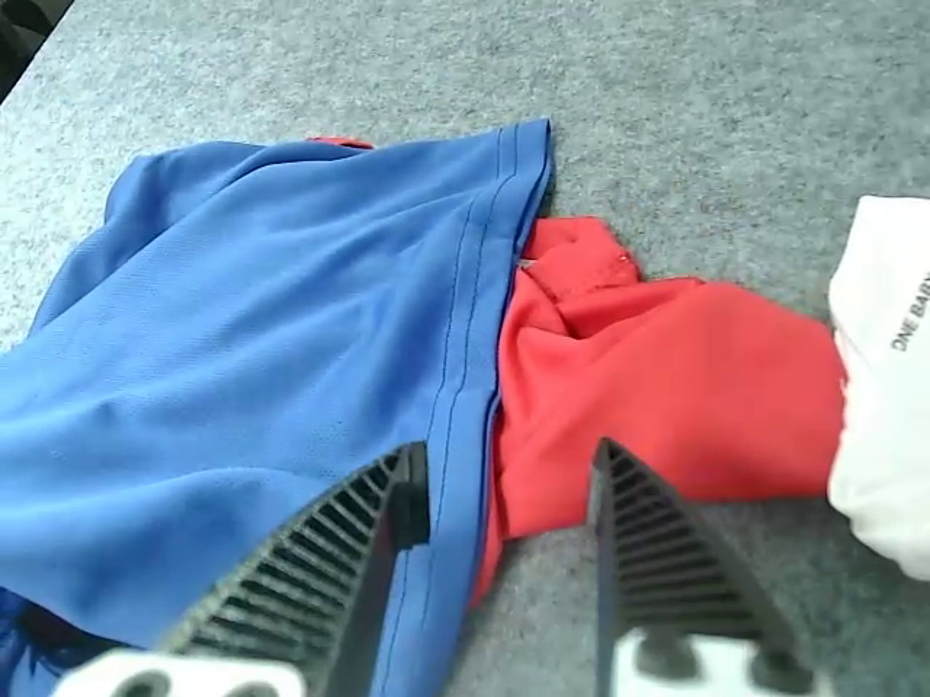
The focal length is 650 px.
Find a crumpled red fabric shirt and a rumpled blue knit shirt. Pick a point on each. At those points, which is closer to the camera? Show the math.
Crumpled red fabric shirt: at (669, 378), depth ~ 17.2 cm
Rumpled blue knit shirt: at (249, 334), depth ~ 22.2 cm
Depths: 17.2 < 22.2
Closer: crumpled red fabric shirt
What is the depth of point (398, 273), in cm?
22.3
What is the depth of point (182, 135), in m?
0.33
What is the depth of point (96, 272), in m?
0.25
